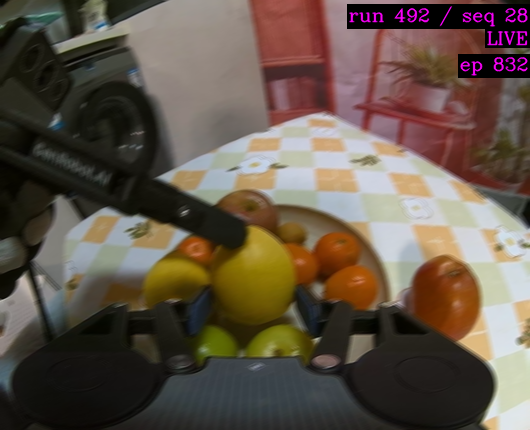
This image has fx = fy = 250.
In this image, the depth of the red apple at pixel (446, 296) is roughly 5.0 inches.
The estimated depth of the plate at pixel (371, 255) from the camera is 7.5 inches.
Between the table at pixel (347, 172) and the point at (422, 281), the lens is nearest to the point at (422, 281).
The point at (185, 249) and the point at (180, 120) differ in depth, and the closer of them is the point at (185, 249).
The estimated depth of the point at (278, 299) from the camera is 5.1 inches.
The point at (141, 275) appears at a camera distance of 9.6 inches.
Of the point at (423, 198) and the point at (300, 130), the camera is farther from the point at (300, 130).
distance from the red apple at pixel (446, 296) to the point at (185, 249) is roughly 8.4 inches
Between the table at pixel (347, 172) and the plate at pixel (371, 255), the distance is 6.8 inches.
